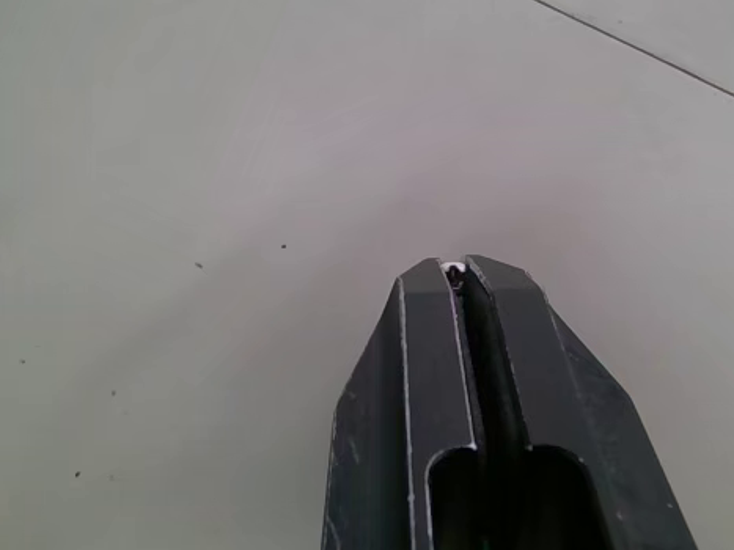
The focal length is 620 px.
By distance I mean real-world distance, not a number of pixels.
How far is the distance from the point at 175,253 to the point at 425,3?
0.10 m

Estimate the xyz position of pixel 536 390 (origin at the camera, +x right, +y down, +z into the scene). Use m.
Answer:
(0.017, 0.012, 0.062)

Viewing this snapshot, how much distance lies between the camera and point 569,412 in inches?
2.39

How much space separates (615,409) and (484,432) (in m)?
0.01

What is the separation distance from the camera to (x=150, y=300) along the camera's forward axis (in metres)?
0.13

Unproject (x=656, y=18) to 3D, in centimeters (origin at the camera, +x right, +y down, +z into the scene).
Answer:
(7.5, -6.7, 15.6)

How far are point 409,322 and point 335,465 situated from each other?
1.9 centimetres

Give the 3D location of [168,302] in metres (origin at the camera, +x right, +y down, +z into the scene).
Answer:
(-0.041, 0.006, 0.132)

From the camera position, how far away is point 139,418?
0.12 metres

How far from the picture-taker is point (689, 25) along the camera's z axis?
0.504 feet

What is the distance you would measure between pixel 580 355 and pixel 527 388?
1.1cm

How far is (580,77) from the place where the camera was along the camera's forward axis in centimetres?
14.8

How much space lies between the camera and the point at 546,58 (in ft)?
0.50

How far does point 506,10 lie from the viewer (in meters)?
0.16

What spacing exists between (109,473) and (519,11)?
0.480ft

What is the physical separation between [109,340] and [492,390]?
0.298ft

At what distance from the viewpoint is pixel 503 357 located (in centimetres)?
6.7

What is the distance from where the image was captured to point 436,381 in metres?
0.06
